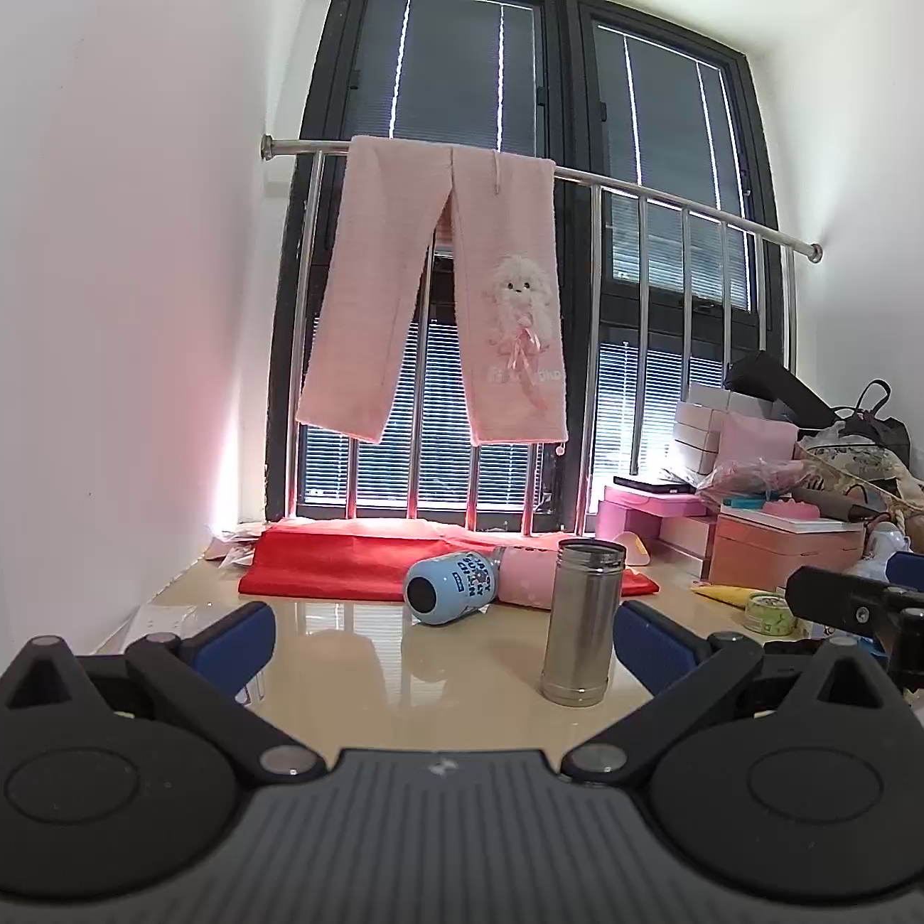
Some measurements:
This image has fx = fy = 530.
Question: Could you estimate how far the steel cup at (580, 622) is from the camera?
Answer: 45.2 centimetres.

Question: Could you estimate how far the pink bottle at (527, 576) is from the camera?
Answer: 71.1 centimetres.

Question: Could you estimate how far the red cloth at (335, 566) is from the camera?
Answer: 82.3 centimetres.

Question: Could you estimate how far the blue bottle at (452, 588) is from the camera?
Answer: 63.1 centimetres.

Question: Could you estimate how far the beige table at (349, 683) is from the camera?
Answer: 48.3 centimetres.

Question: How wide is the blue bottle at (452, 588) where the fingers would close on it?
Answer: 8.4 centimetres.

